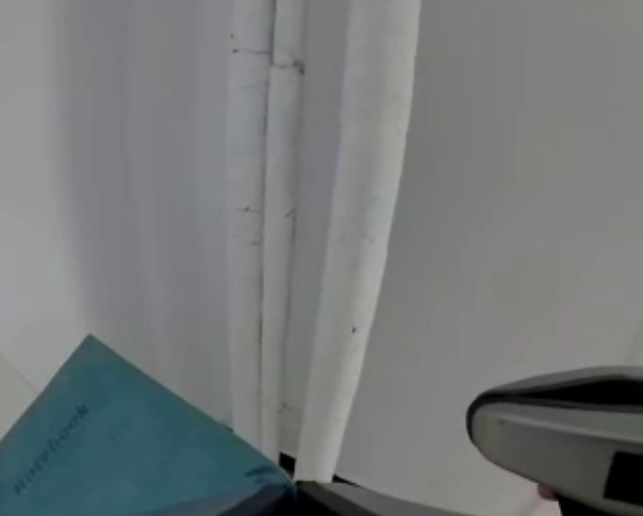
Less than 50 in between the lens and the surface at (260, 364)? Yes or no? Yes
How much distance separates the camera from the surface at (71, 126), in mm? Approximately 427 mm
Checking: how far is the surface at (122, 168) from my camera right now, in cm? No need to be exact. Approximately 54 cm
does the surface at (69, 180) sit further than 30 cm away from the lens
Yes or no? Yes
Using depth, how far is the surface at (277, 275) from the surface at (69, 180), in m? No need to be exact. Approximately 0.40 m
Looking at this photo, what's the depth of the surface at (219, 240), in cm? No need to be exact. Approximately 77 cm
